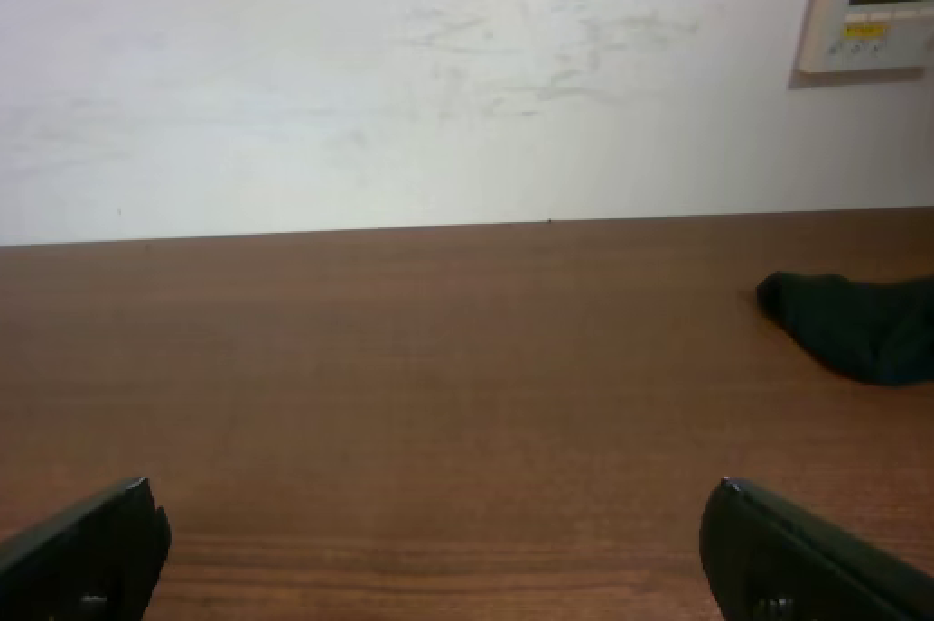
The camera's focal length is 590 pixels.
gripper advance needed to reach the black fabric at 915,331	10 inches.
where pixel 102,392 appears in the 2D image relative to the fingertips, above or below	Above.
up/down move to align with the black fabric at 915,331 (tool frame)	Down: 4 inches.
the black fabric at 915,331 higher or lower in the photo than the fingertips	Higher.
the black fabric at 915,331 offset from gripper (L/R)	Right: 12 inches.
